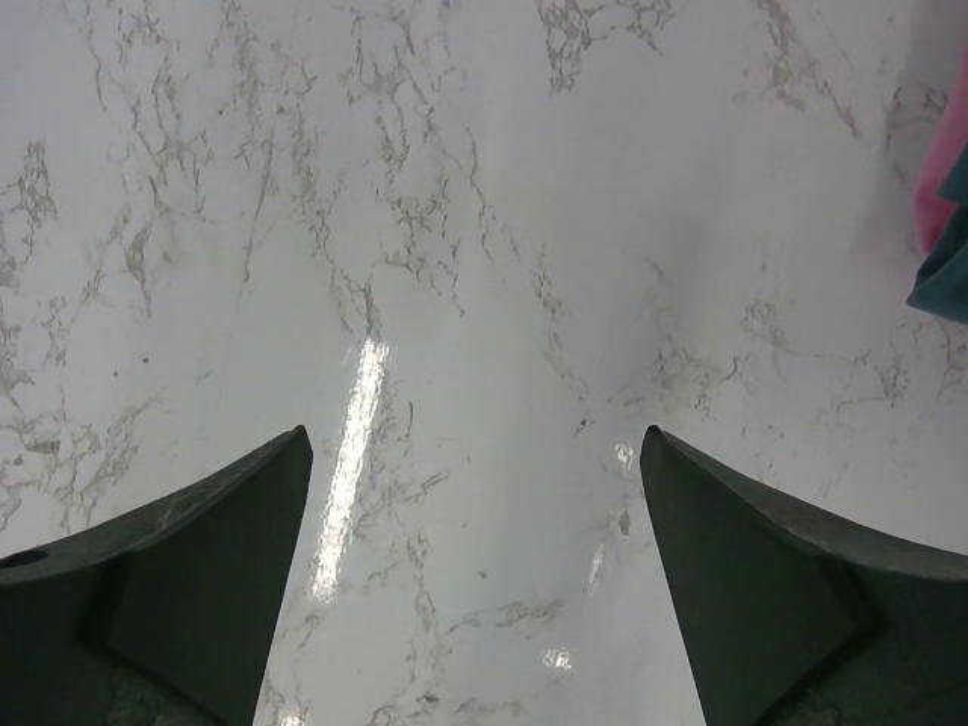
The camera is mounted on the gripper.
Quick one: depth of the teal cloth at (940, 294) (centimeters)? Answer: 21 centimeters
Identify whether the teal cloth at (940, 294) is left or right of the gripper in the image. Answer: Right
